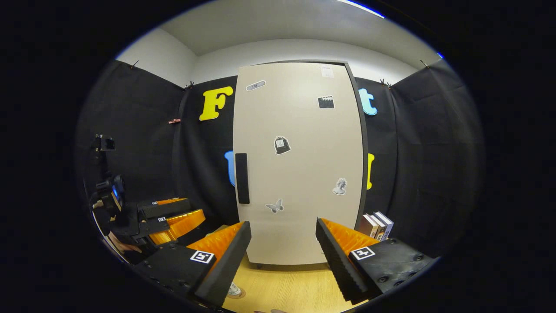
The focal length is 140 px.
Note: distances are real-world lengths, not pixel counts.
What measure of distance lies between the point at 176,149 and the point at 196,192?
44.5 cm

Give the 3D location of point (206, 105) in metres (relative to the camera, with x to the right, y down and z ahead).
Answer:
(-0.544, -0.462, 0.881)

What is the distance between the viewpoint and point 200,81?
1162 mm

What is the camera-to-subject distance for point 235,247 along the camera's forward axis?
0.289ft

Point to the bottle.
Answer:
(234, 288)

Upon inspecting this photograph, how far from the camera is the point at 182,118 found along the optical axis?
3.043 ft

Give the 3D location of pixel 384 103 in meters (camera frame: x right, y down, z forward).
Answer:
(0.788, -0.476, 0.739)

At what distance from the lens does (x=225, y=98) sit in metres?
0.851

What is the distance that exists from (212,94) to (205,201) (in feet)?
3.027

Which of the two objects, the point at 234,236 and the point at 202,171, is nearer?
the point at 234,236

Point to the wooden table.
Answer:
(286, 291)

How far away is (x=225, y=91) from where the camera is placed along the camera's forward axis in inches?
33.41

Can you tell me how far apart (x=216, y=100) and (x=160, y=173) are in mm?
776

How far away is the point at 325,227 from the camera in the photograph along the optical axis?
11.6 cm

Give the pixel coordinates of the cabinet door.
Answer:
(299,174)

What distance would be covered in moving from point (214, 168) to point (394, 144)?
4.269 ft

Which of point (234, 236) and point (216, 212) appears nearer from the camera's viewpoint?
point (234, 236)

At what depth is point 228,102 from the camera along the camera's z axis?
841mm

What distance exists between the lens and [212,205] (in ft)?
2.905
